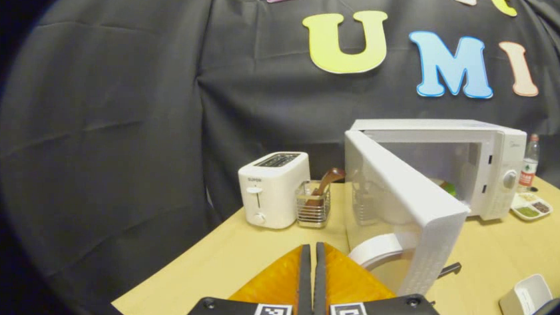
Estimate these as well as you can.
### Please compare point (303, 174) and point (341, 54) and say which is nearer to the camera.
Point (303, 174)

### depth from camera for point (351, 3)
655 mm

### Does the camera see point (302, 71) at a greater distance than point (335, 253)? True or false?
True

